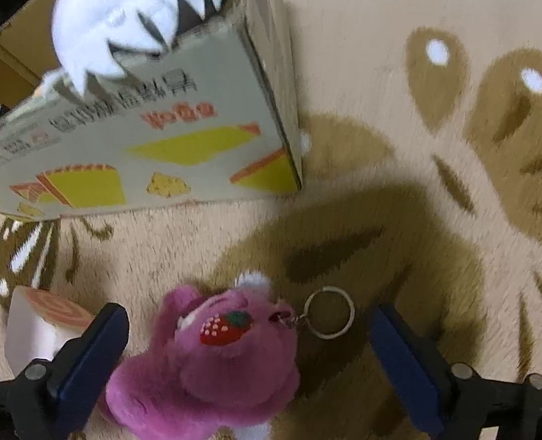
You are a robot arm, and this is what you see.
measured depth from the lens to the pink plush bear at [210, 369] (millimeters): 104
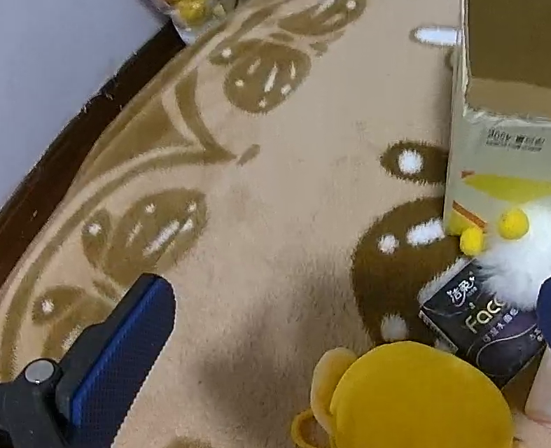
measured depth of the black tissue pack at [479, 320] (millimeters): 205
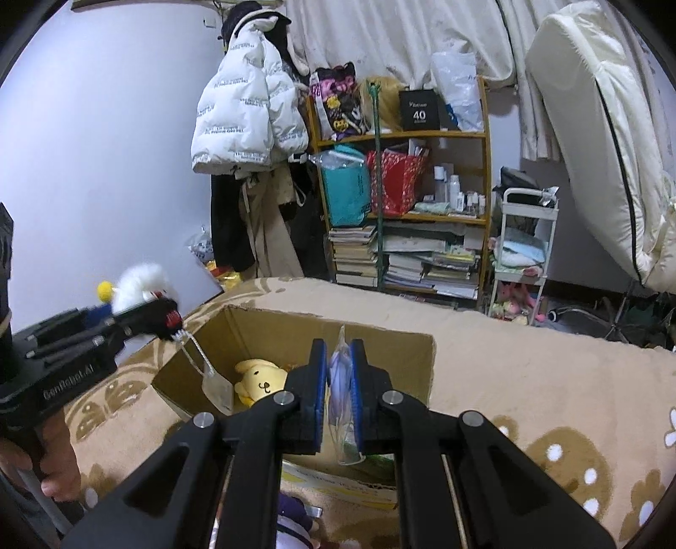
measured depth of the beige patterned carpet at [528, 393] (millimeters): 246
